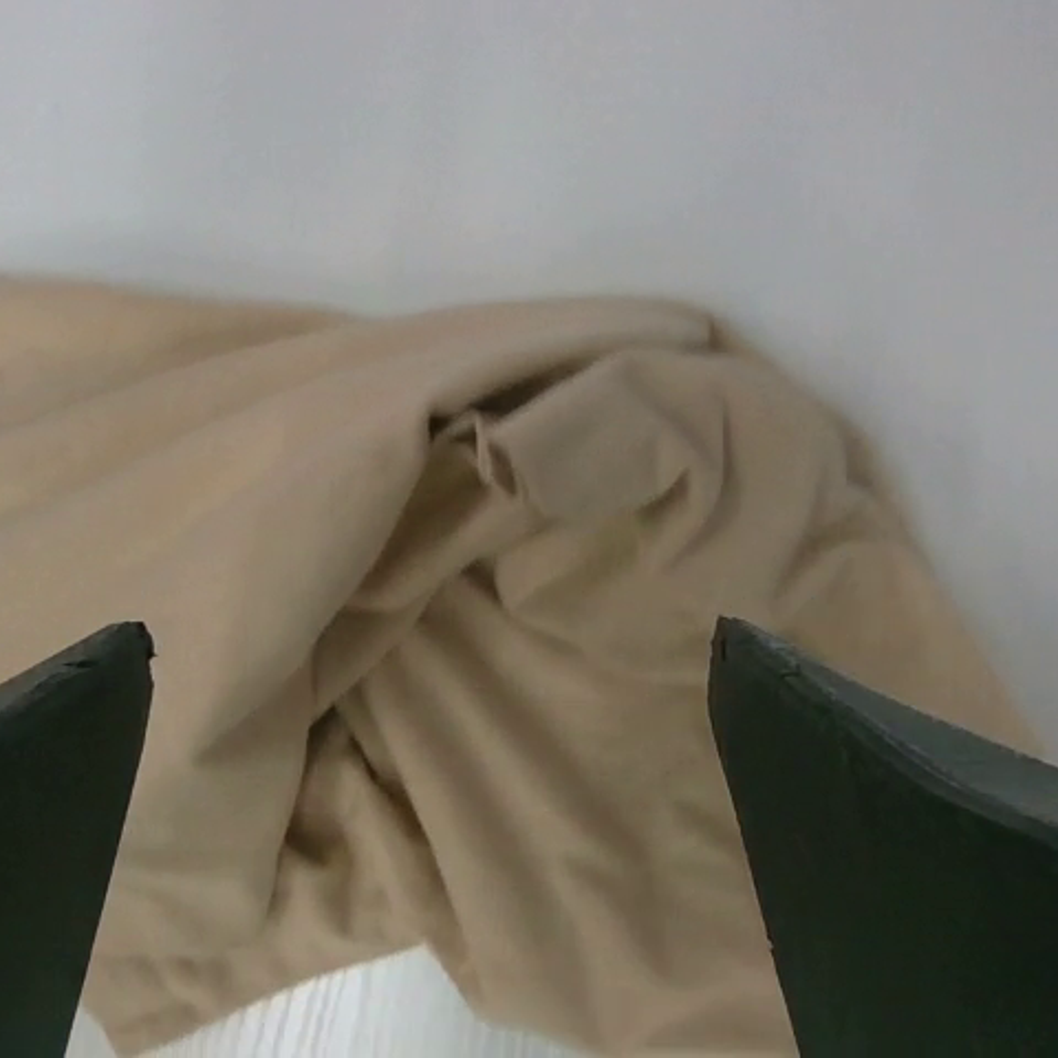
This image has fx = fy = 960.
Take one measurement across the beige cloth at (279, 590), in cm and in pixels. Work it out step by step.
Real span ~ 21.4 cm
Edges: (265, 993), (290, 308)
Apparent span = sqrt((290 - 265)**2 + (993 - 308)**2) = 685 px
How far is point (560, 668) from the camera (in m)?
0.270
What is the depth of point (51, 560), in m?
0.267
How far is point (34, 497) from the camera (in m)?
0.311
